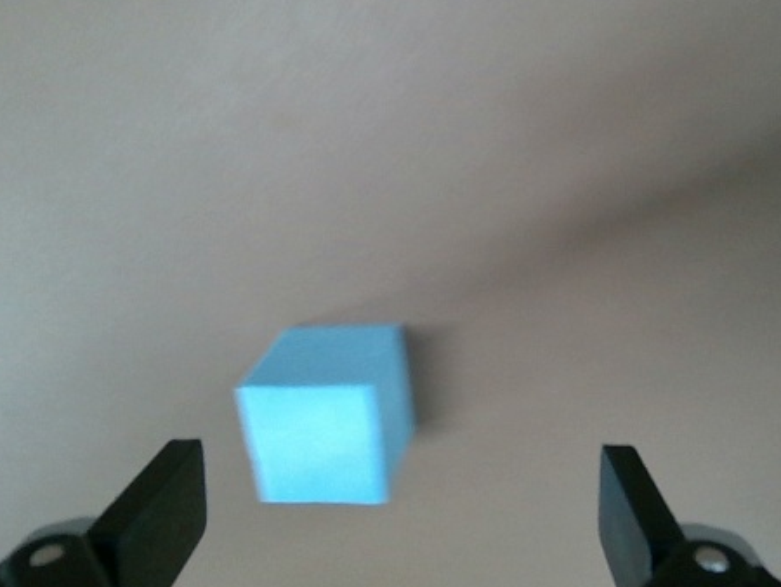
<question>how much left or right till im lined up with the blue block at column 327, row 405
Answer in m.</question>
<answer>Left 0.040 meters.</answer>
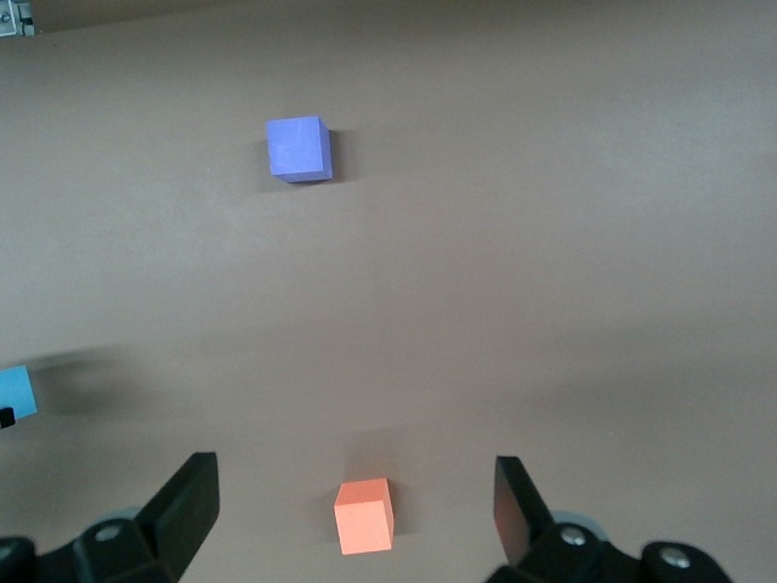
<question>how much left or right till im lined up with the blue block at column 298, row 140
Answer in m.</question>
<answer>Left 0.088 meters.</answer>
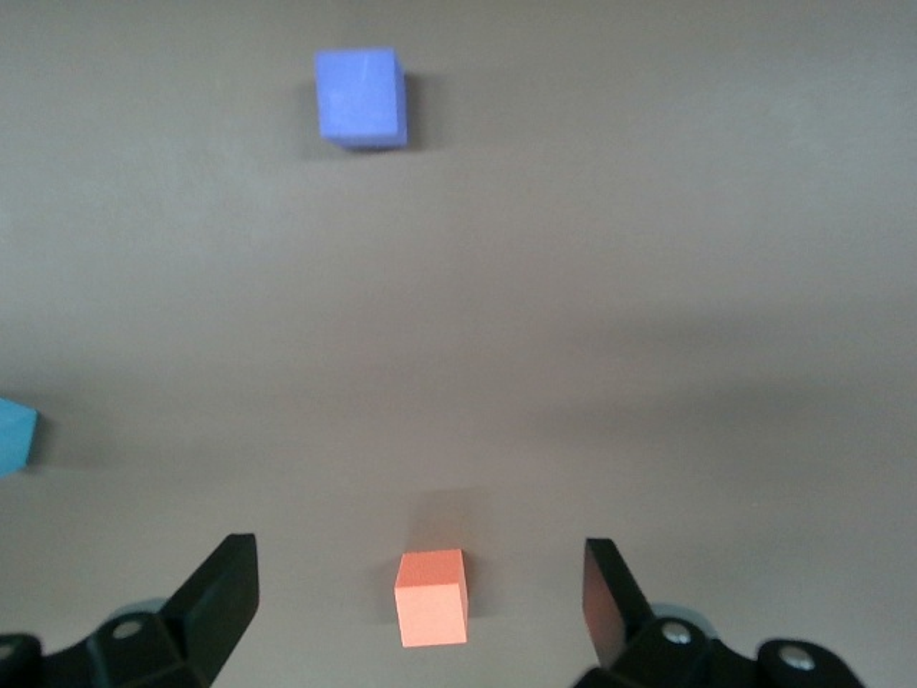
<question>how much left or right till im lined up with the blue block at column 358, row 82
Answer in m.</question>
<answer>Left 0.063 meters.</answer>
